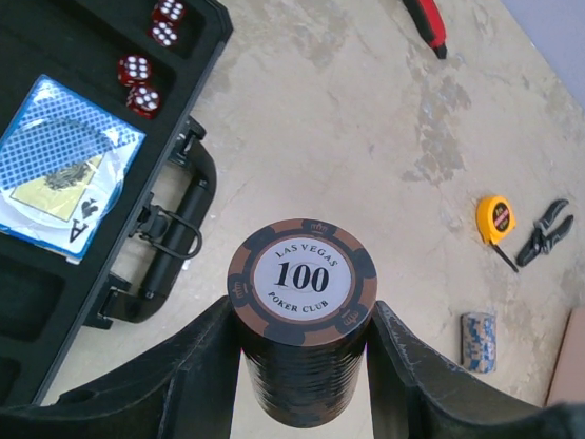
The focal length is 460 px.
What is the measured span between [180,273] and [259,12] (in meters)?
0.248

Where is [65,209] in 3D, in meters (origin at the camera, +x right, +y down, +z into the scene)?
(-0.131, -0.006, 0.275)

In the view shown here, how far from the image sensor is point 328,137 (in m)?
0.462

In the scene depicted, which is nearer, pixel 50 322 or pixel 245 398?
pixel 50 322

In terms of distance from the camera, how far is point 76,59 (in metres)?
0.312

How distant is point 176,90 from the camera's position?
1.073ft

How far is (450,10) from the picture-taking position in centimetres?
57.7

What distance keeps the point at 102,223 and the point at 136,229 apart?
0.074 ft

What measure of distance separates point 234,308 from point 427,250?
454 millimetres

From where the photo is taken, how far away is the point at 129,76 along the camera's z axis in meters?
0.315

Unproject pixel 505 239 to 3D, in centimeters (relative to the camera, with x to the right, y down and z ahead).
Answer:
(30.3, 2.8, 62.2)

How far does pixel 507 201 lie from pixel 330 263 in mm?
547

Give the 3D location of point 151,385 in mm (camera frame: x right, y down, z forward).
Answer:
(-24, 28, 78)

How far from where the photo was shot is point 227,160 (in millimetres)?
402

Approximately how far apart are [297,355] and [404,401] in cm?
3.9

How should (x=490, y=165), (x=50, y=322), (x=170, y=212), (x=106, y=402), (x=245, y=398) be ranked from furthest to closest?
(x=490, y=165), (x=245, y=398), (x=170, y=212), (x=50, y=322), (x=106, y=402)

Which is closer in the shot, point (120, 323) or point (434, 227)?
point (120, 323)

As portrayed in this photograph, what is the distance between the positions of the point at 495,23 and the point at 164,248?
56.5 cm

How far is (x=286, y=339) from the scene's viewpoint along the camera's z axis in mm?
110

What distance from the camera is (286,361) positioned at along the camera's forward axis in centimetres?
11.7

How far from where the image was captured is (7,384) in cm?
27.5

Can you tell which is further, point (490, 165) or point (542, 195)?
point (542, 195)

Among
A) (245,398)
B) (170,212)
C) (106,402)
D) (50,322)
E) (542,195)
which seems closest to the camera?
(106,402)
